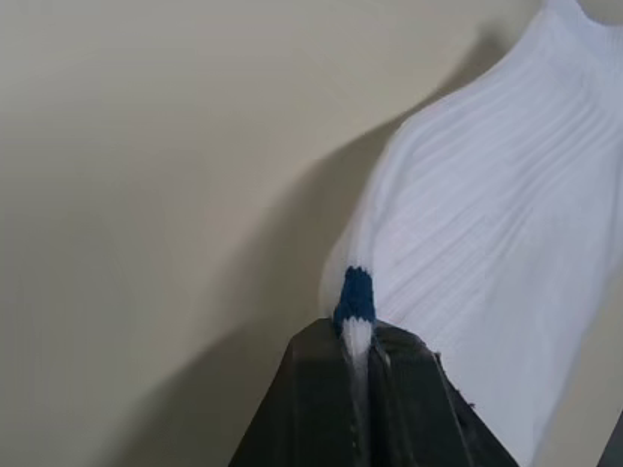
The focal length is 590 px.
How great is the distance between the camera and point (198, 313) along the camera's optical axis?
10.3 centimetres

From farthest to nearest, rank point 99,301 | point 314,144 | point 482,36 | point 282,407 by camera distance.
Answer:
point 482,36, point 314,144, point 99,301, point 282,407

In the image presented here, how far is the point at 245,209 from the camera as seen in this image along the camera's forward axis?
4.69 inches

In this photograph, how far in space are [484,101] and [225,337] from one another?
0.300ft

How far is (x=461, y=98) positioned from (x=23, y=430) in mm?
119

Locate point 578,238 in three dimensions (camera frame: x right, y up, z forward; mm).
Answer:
(71, -1, 159)

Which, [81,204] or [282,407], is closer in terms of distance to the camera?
[282,407]

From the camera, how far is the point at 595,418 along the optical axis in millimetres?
171

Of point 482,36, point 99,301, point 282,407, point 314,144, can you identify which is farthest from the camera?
point 482,36

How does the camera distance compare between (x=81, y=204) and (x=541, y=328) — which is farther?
(x=541, y=328)

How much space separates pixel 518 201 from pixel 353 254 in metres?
0.056

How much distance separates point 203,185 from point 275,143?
0.023 metres

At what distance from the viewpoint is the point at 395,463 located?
0.201 feet

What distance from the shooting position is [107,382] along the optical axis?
0.089 m

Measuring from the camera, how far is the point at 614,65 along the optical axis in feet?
0.623

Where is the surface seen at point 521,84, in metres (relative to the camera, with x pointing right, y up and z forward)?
(0.057, 0.040, 0.164)

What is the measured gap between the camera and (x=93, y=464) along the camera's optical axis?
3.26 inches

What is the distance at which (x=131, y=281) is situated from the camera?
0.099 meters

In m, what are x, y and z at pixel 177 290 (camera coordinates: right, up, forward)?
(-0.024, -0.010, 0.103)

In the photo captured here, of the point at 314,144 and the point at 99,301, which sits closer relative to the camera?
the point at 99,301

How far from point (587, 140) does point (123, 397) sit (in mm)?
145

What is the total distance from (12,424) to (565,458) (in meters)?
0.135

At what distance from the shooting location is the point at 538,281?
0.142 meters
